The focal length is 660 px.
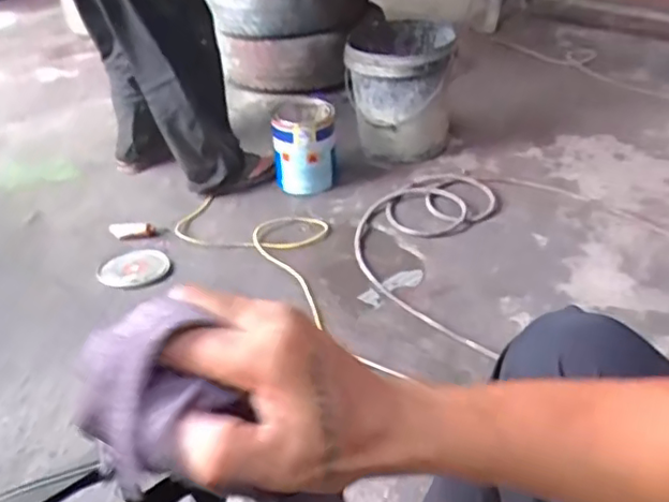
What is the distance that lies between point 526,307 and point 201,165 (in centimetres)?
87.6

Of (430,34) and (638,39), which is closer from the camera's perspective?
(430,34)

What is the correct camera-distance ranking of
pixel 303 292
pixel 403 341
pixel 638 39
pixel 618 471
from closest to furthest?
pixel 618 471
pixel 403 341
pixel 303 292
pixel 638 39

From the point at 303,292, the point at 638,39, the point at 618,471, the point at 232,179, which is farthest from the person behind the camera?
the point at 638,39

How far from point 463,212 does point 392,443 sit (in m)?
1.305

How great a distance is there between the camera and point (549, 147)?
1.786 m

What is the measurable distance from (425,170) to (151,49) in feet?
2.404

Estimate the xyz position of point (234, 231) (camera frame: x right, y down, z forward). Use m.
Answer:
(-0.250, -0.049, 1.662)

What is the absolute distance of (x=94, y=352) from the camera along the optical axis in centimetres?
31.2

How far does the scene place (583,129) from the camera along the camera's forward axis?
183.8cm

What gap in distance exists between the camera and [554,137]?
1806 millimetres

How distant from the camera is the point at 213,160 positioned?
5.475 ft

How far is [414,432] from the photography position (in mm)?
325

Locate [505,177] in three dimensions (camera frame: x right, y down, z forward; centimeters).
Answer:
(43.6, -18.7, 168.9)

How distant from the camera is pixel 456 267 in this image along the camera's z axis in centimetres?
140.5

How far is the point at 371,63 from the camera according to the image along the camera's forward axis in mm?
1632

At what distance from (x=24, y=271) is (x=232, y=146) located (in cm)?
56.4

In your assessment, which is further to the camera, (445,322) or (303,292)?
(303,292)

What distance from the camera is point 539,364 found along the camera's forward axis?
1.575ft

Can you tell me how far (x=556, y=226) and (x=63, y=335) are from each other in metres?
1.100

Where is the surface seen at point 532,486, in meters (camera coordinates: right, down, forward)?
(0.105, 0.124, 0.346)

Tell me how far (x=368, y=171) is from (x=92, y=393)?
157.8cm

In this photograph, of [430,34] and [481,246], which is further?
[430,34]
